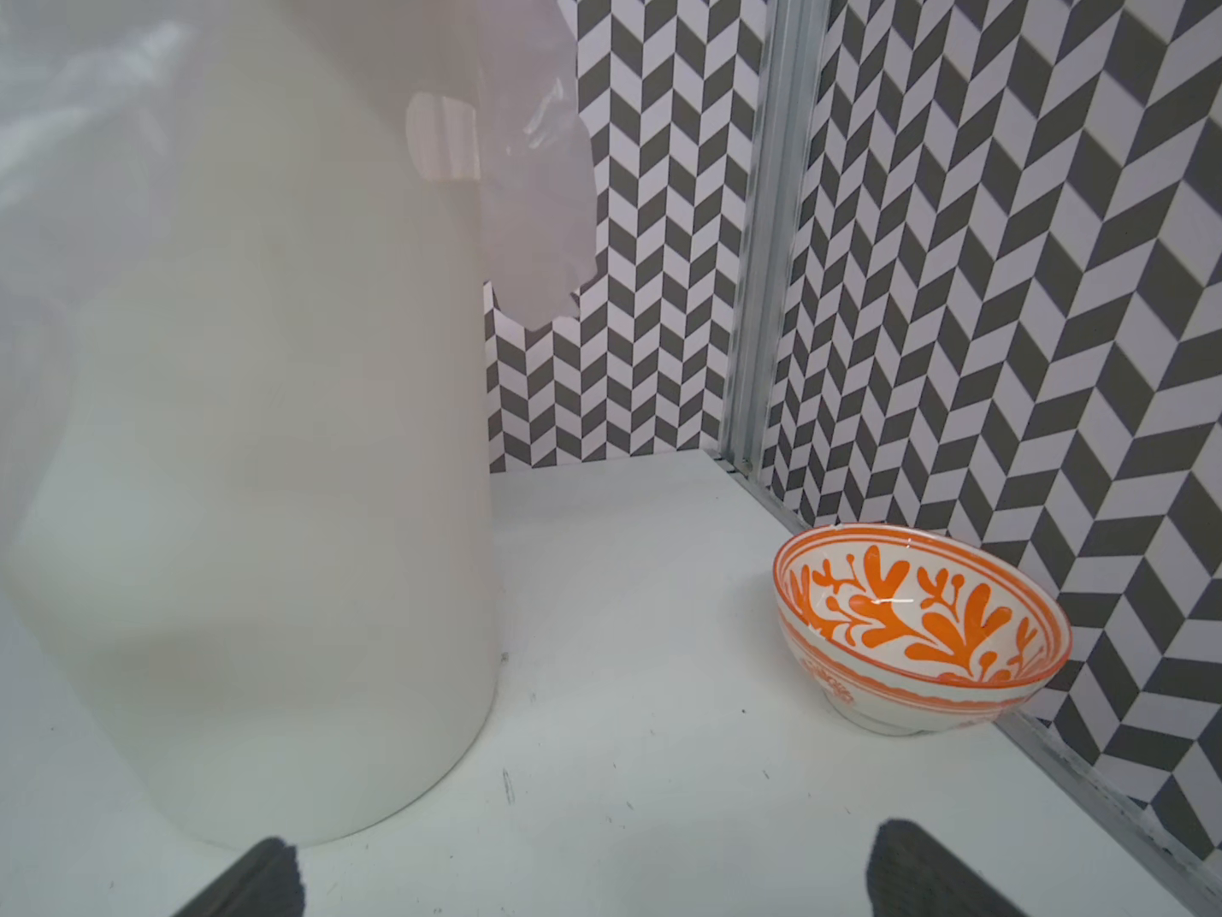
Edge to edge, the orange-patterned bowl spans 12.0 centimetres.
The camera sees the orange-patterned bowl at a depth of 29.4 centimetres.
